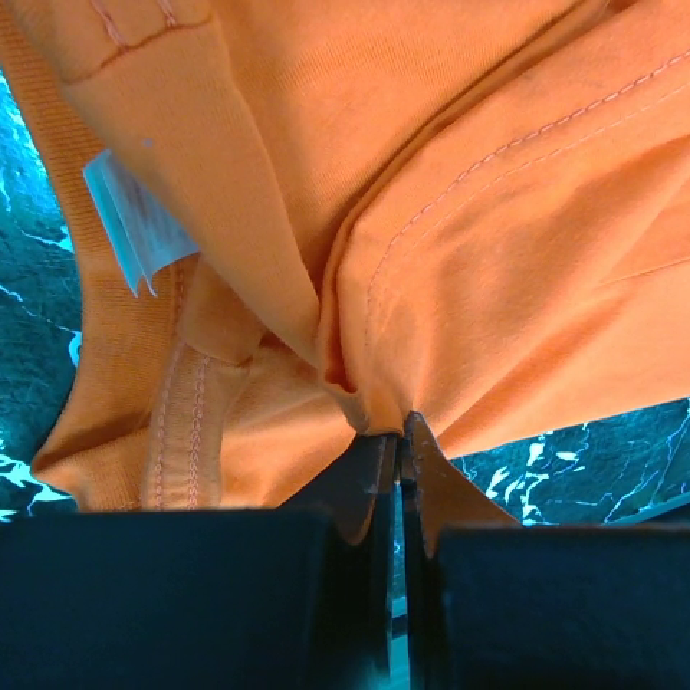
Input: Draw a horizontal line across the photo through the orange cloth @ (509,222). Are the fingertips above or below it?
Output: below
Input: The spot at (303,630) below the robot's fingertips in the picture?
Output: yes
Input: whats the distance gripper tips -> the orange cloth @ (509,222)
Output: 5.8 cm
